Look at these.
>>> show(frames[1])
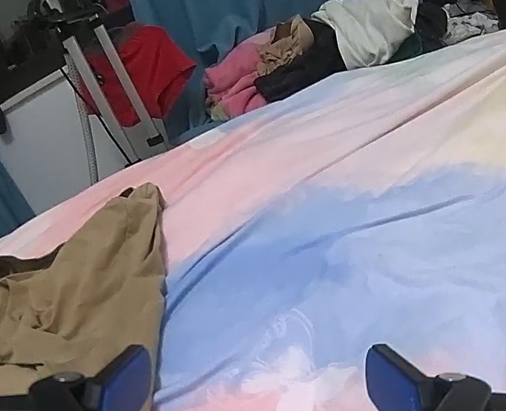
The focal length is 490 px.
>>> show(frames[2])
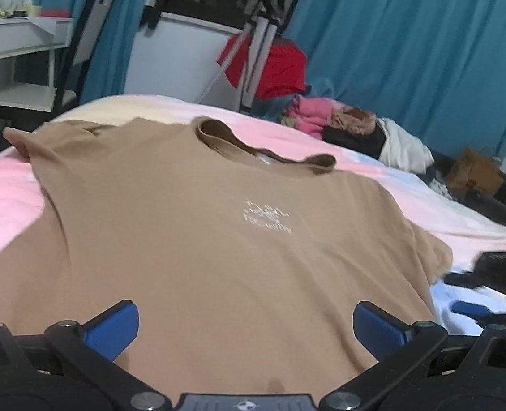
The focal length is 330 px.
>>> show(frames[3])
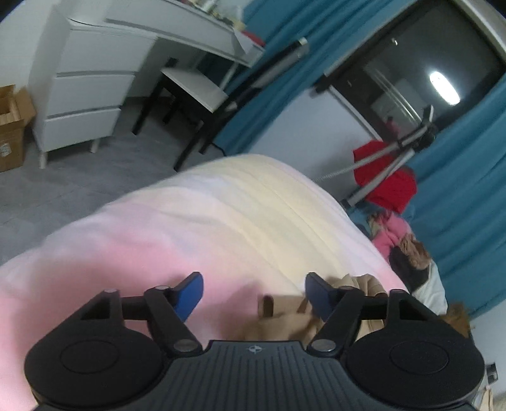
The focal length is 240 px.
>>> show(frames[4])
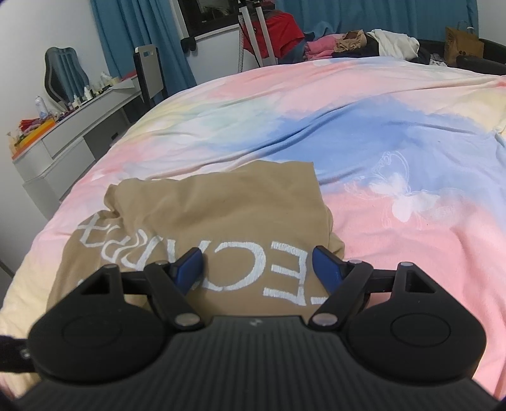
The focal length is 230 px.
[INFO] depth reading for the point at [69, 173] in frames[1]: 185 cm
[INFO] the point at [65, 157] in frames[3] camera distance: 77 cm
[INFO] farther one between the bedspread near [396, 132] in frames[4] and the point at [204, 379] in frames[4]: the bedspread near [396, 132] in frames[4]
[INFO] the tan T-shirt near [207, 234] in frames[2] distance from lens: 34 cm
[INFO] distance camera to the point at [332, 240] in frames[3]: 35 cm
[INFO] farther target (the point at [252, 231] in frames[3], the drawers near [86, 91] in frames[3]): the drawers near [86, 91] in frames[3]
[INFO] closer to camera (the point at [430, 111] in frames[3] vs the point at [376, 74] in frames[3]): the point at [430, 111] in frames[3]
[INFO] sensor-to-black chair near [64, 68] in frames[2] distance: 107 cm
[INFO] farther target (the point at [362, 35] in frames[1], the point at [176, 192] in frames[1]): the point at [362, 35] in frames[1]
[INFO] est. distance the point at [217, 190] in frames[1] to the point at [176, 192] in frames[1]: 7 cm
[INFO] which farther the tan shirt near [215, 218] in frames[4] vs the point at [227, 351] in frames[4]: the tan shirt near [215, 218] in frames[4]
